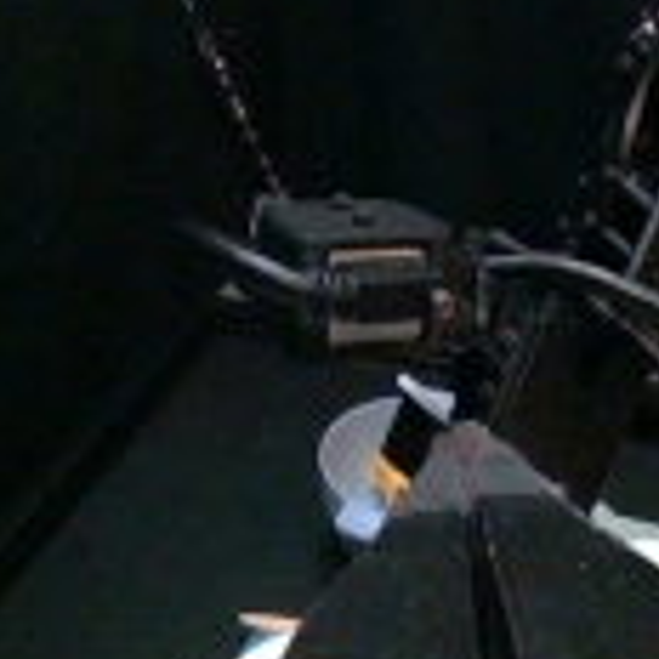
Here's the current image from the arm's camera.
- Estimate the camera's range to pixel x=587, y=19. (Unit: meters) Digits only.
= 0.859
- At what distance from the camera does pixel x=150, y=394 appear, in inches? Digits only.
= 29.3
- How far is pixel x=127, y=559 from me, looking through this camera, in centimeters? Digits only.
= 60.7
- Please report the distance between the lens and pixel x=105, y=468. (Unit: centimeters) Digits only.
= 68.2
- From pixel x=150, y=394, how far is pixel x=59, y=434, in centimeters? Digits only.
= 7.2
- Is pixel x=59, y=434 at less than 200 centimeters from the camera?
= Yes
